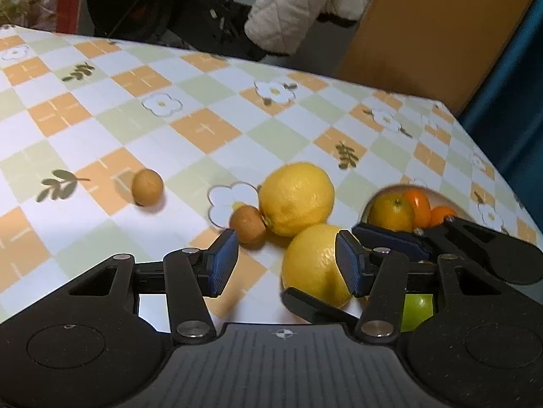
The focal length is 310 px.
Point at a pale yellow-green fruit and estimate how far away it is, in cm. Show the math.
Location: (295, 196)
Edges: (261, 213), (330, 181)
Size in pixels = √((330 - 261)² + (213 - 181)²) = 76 px
Real size ≈ 5.9 cm
Distance = focal length × real size / size in pixels = 310 × 5.9 / 76 = 24.1 cm
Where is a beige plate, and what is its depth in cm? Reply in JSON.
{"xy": [437, 200], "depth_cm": 31.9}
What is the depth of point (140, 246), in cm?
19.9
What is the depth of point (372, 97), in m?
0.510
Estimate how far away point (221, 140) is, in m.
0.306
